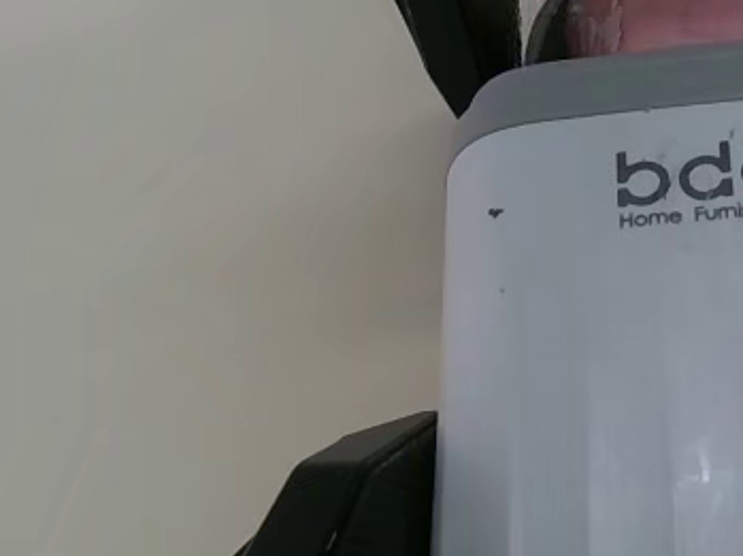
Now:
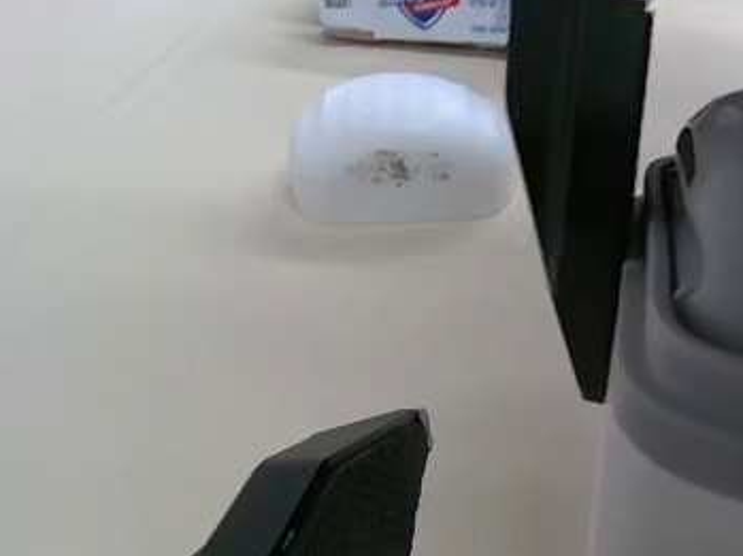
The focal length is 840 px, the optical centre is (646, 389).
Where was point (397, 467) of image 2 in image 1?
on the gripper
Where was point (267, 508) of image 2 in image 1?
on the gripper
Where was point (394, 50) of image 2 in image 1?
out of view
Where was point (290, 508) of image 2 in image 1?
on the gripper
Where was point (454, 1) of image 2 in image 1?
out of view
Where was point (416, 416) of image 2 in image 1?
on the gripper
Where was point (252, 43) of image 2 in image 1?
out of view
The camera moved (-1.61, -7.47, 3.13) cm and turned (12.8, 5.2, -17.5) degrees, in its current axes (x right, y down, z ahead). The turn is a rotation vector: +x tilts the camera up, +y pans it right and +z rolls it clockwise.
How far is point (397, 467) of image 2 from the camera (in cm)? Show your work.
In image 1: it moves with the camera, so can't triangulate
Estimated depth ≈ 9.0 cm
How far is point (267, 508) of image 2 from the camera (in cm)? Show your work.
In image 1: it moves with the camera, so can't triangulate
Estimated depth ≈ 6.9 cm
